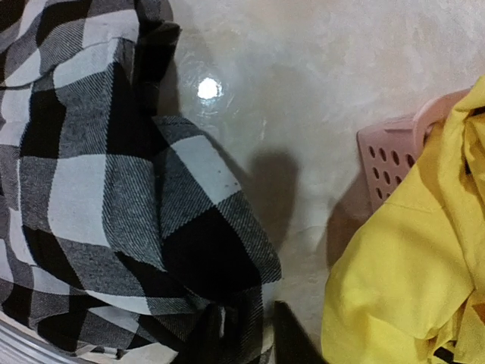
**Question:** How far to the side of the end effector does the basket near <391, 144> lie? Say it as you would aloud.
**Answer:** Right: eight centimetres

**Question:** In which lateral direction, left or right, does the yellow cloth near <405, 291> sit relative to the gripper?
**Answer:** Right

**Question:** In the wrist camera, up or down from the end effector centerline, how far is the basket near <391, 144>? Say it as you would aloud.
**Answer:** Up: five centimetres

**Question:** Distance the end effector must still advance to come level with the basket near <391, 144>? Say it as you would aloud.
**Answer:** Six centimetres

